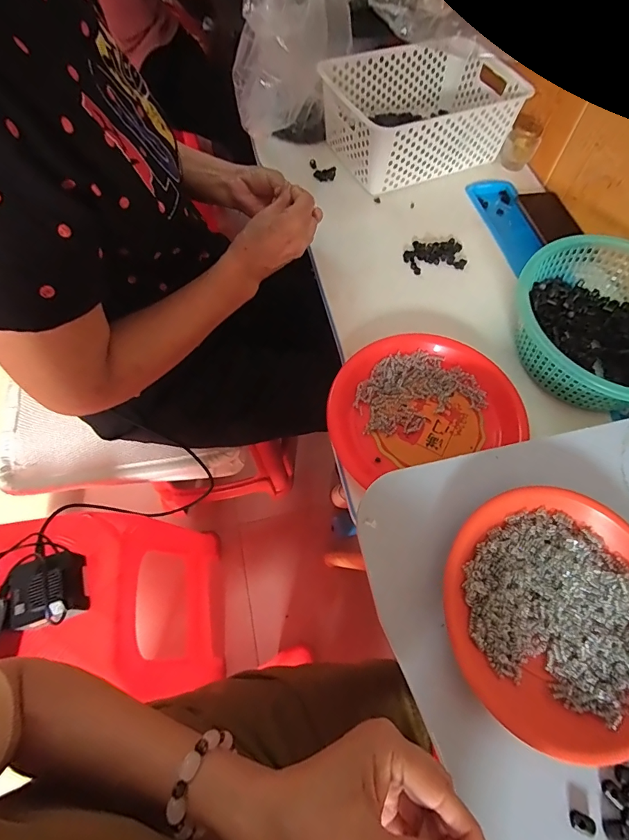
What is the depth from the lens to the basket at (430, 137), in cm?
69.2
